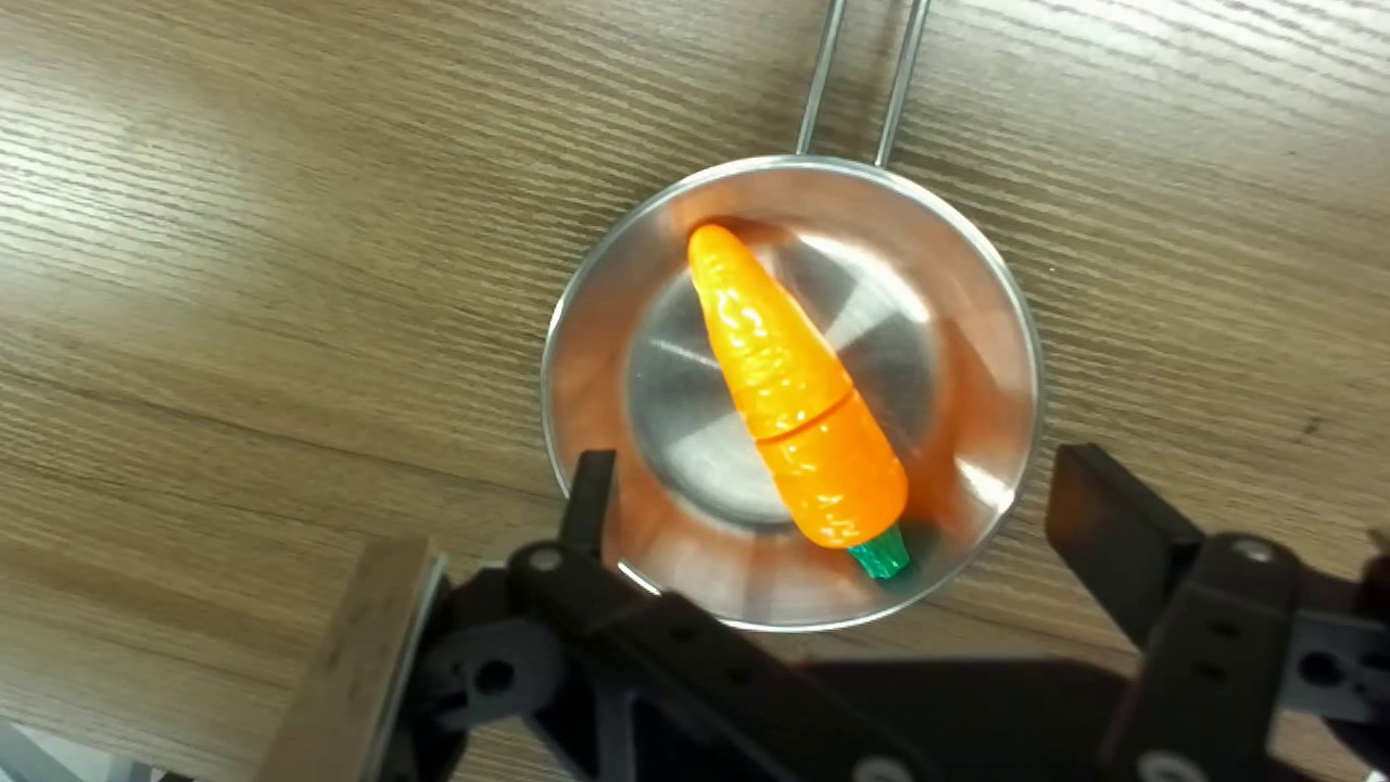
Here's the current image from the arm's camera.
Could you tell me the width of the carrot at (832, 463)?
0.031 metres
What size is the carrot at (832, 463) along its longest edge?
0.115 metres
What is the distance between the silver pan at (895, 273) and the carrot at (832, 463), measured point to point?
0.060 metres
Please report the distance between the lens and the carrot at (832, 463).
0.216 metres
